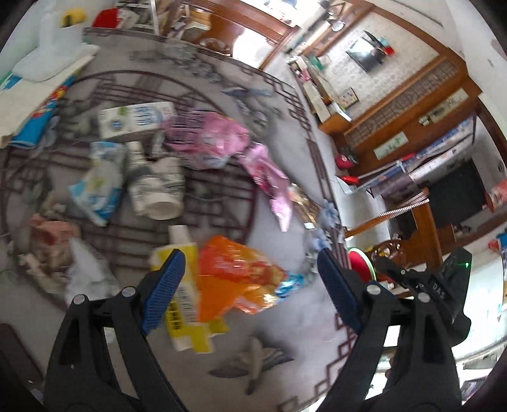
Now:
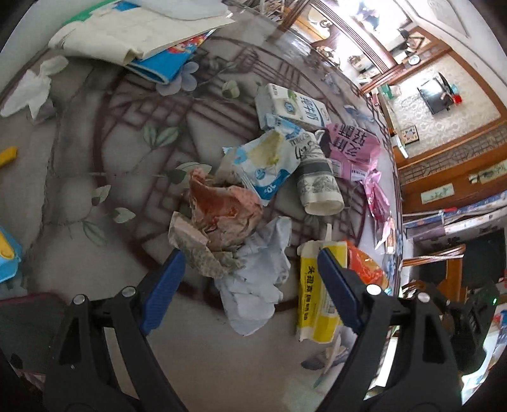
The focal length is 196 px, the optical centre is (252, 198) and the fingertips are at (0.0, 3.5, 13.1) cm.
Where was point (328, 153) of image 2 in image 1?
[171, 151]
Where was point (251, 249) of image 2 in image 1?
[72, 266]
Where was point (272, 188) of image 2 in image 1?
[110, 207]
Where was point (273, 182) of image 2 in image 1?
[108, 202]
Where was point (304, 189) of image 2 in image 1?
[131, 200]
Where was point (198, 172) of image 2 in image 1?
[34, 217]
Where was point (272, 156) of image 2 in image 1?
[96, 180]
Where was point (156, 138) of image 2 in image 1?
[30, 196]
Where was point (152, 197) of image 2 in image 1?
[33, 241]
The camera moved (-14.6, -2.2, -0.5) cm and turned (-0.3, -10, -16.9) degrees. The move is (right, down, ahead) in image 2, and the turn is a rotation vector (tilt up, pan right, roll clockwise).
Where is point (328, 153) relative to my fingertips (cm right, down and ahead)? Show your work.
Match in image 1: (171, 151)
Lens distortion: too large to triangulate
Depth ≈ 24.9 cm
Right of the camera ≈ 10.5 cm
Down from the camera ≈ -6.2 cm
From the fingertips = (right, down, depth) - fingertips = (10.5, -6.2, 24.9) - (0.0, 3.5, 13.1) = (10.5, -9.7, 11.8) cm
Between the fingers? no
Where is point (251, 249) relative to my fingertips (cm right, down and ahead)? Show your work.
Match in image 1: (72, 266)
Lens distortion: too large to triangulate
Depth ≈ 13.7 cm
Right of the camera = (x - centre x) · depth / focal length = (251 - 252) · 13.7 / 196 = -0.1 cm
Down from the camera = (y - centre y) · depth / focal length = (249 - 198) · 13.7 / 196 = 3.6 cm
From the fingertips = (right, down, depth) - fingertips = (-0.1, 3.6, 13.7) - (0.0, 3.5, 13.1) = (-0.1, 0.1, 0.6) cm
Between the fingers? maybe
